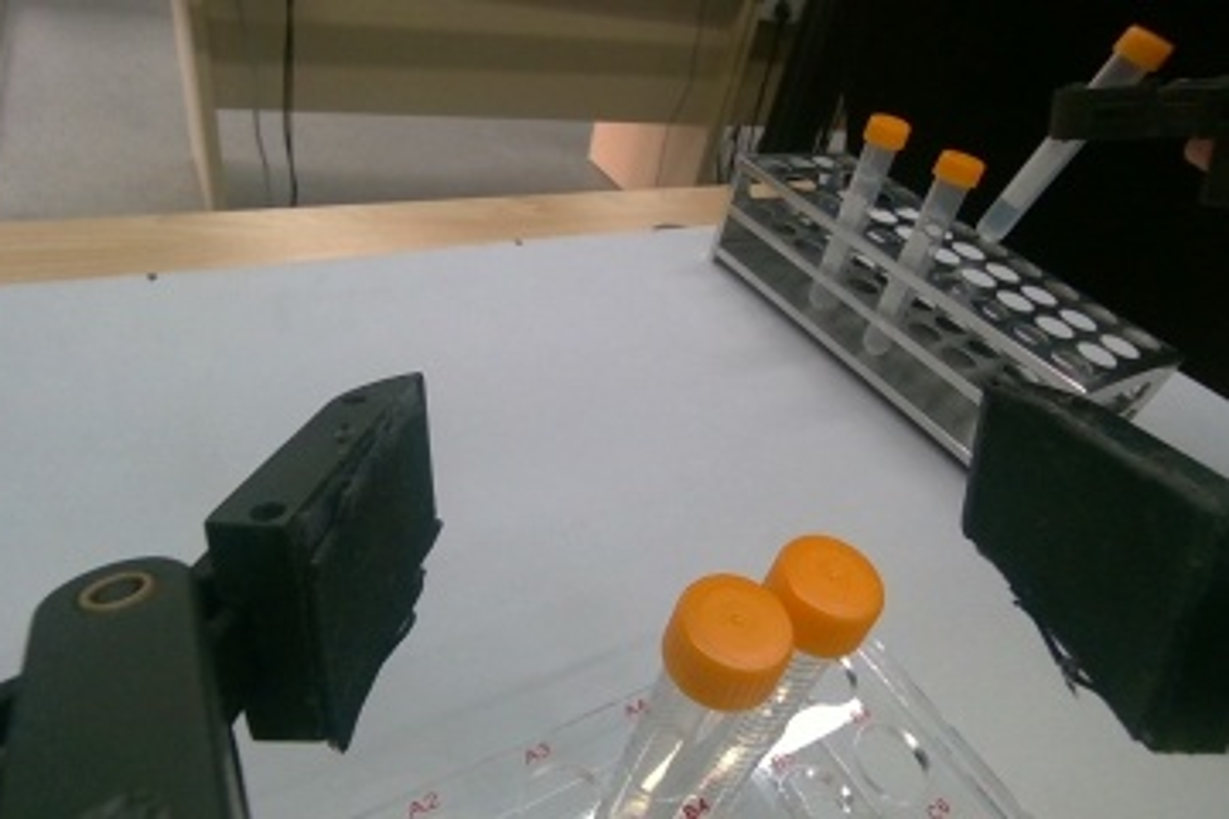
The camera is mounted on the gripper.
the orange cap at 728,633 breadth: 2.0 centimetres
depth reading for the orange cap at 728,633: 12.2 centimetres
